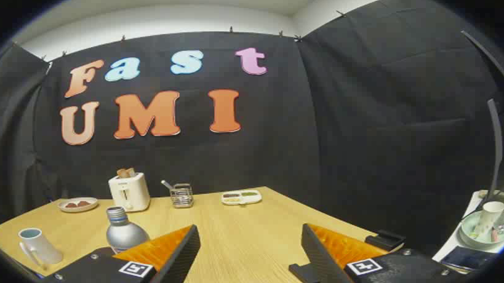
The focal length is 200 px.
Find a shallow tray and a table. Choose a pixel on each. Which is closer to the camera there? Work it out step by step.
Shallow tray: at (242, 197), depth ≈ 85.6 cm
Table: at (239, 249), depth ≈ 41.7 cm
Depths: 41.7 < 85.6
Closer: table
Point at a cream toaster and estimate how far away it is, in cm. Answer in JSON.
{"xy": [129, 191], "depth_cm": 66.9}
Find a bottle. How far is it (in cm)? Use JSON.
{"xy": [125, 231], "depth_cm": 23.4}
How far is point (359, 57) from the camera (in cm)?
80.9
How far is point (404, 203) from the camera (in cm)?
68.2
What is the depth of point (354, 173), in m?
0.968
